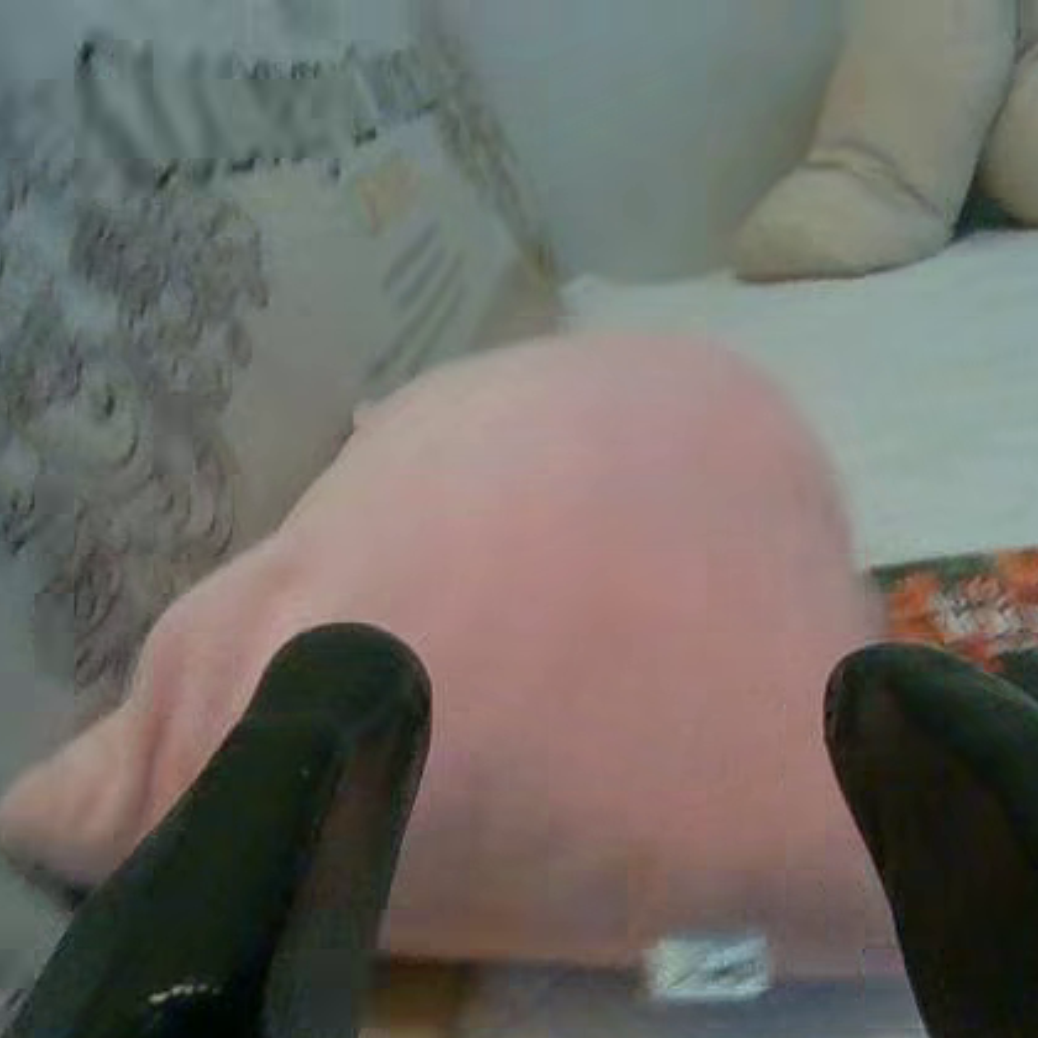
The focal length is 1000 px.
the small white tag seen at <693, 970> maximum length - 3.1cm
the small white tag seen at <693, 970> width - 1.6cm
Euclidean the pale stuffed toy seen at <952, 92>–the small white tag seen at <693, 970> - 105.1cm
